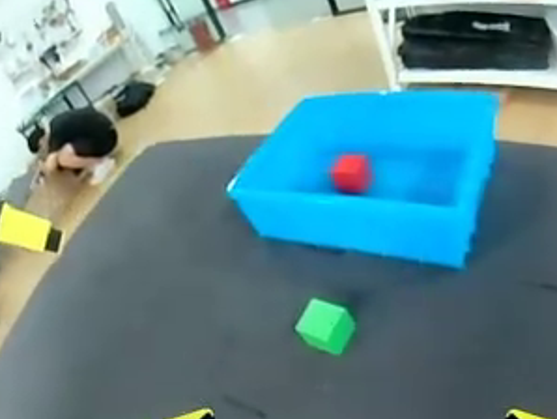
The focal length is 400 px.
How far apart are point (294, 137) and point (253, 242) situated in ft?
0.411

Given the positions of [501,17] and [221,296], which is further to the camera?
[501,17]

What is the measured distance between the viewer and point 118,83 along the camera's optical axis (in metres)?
4.353

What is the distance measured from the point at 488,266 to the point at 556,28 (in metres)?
1.627

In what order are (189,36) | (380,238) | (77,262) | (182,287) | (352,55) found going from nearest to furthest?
(380,238)
(182,287)
(77,262)
(352,55)
(189,36)

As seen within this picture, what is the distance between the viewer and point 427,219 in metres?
0.271

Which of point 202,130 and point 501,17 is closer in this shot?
point 501,17

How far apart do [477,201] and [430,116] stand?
0.112 meters

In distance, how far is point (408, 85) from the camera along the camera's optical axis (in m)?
1.888

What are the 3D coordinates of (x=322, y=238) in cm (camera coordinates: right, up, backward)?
(4.1, -2.7, -36.8)

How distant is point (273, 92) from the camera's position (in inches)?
98.87

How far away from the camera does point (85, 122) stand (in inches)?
91.63

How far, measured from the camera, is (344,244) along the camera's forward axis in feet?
1.172

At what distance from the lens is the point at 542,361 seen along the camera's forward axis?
0.697 feet

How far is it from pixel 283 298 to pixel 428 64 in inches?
67.26

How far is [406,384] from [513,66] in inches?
68.43

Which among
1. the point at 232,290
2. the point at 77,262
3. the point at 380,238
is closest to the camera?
the point at 380,238

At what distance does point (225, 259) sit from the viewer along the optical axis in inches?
17.06

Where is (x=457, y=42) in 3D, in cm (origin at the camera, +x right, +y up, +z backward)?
(76.2, 81.2, -158.9)

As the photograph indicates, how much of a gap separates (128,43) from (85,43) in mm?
544

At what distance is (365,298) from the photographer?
320mm

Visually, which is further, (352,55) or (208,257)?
(352,55)

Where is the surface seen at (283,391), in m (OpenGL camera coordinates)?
(-0.001, -0.143, -0.291)
